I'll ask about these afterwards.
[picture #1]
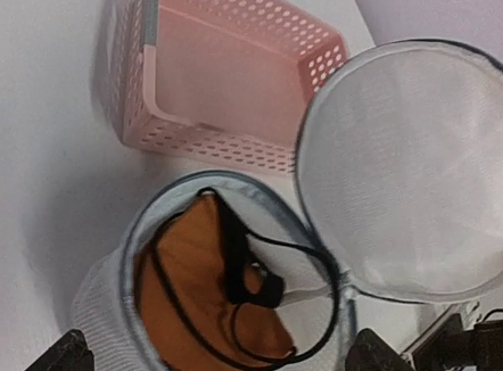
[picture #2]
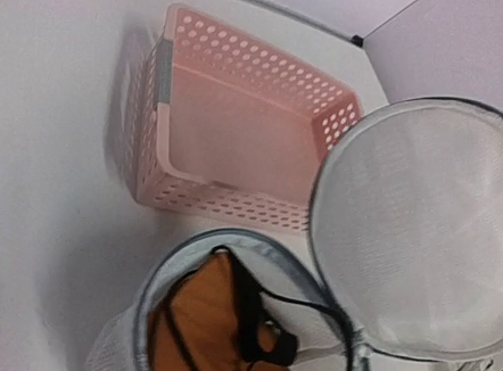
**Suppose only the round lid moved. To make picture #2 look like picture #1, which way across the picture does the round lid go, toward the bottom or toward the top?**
toward the top

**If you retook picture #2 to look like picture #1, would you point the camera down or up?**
down

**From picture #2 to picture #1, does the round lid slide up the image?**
yes

